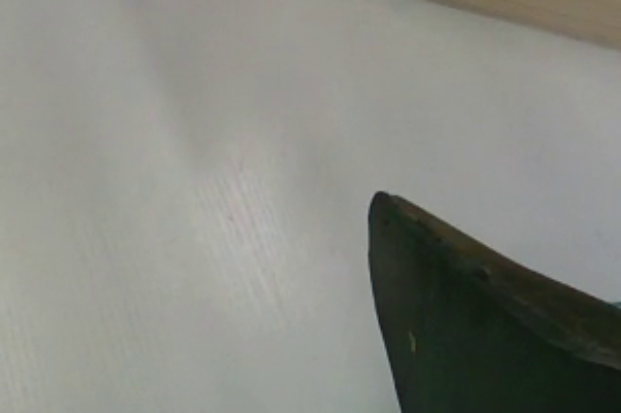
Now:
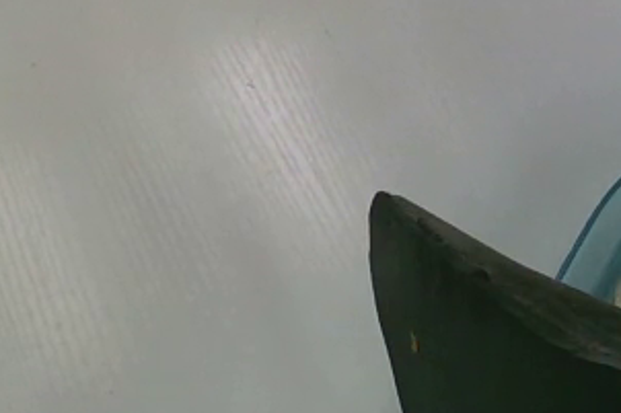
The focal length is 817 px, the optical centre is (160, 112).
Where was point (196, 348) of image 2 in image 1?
out of view
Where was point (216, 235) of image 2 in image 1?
[189, 342]
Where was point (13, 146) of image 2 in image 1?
[25, 246]
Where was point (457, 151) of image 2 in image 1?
hidden
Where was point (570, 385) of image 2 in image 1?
on the gripper
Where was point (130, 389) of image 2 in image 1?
out of view
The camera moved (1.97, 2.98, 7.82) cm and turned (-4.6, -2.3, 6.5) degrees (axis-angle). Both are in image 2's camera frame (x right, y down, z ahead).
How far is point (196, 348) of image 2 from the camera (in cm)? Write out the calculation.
In image 1: out of view, so can't triangulate
Depth by eye ≈ 35.3 cm
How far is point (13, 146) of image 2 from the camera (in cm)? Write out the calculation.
In image 1: (25, 246)
Lens distortion: small
Without the rotation = (25, 246) rotated by (4.6, 2.3, -6.5) degrees = (72, 191)
Disparity in x = 72 - 13 = 59 px
Pixels from centre = 72 - 160 = -88 px
Depth = (focal length * move right - pixels from centre * move ahead) / disparity = (817 * 1.97 - (-88) * 7.82) / 59 = (1609.49 - (-688.16)) / 59 = 2297.65 / 59 = 38.9 cm
